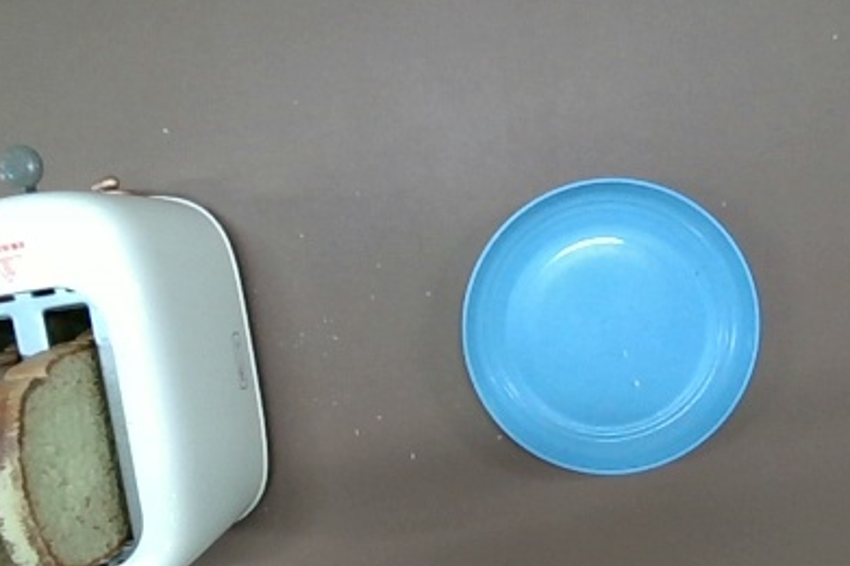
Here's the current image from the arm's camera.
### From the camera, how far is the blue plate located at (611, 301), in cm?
58cm

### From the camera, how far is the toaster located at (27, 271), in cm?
43cm

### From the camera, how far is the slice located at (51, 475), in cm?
40cm

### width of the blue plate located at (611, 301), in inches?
8in

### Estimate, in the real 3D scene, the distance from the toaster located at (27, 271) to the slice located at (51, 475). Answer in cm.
11cm

